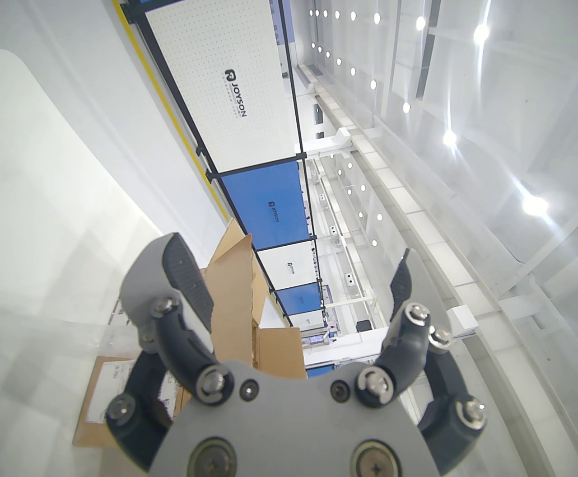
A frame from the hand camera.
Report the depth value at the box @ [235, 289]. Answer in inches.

11.1 in

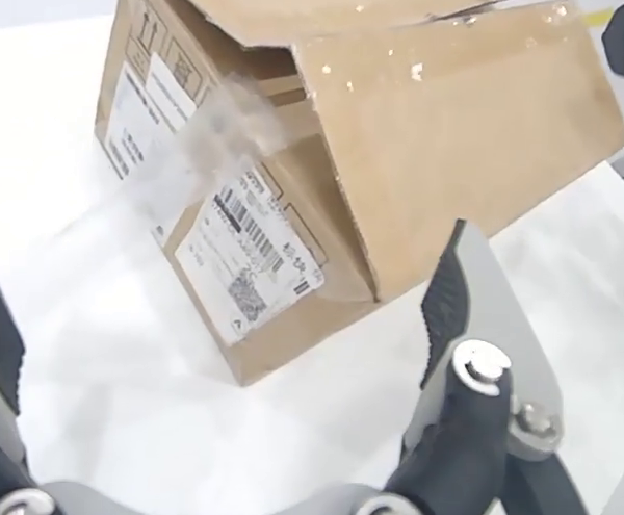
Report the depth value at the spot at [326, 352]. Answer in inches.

15.6 in

